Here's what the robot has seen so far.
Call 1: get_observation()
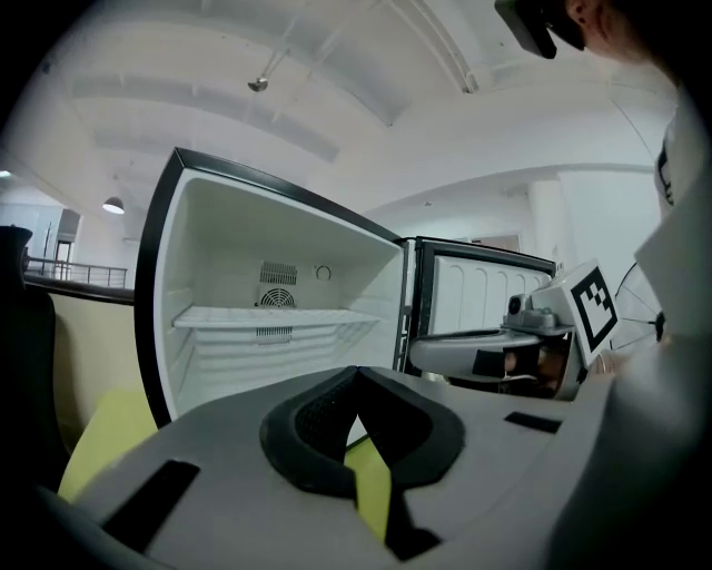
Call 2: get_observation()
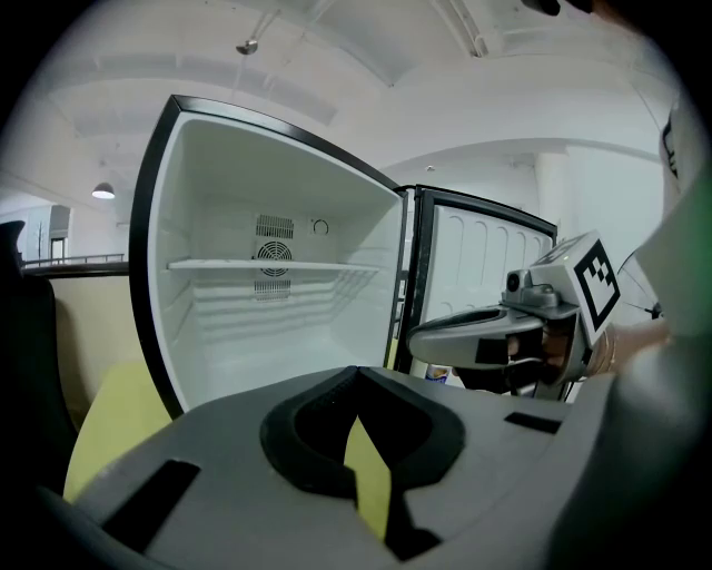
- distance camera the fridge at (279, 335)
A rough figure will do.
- 0.4 m.
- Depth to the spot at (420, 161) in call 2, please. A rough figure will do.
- 1.8 m.
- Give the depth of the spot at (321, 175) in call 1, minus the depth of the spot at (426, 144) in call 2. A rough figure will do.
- 1.5 m.
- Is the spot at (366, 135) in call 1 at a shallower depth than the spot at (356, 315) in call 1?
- Nope.
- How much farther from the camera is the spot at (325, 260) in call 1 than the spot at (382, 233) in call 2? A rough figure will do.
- 0.1 m.
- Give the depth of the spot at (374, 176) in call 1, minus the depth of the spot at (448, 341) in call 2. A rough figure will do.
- 2.1 m.
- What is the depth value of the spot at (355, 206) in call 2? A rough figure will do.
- 0.4 m.
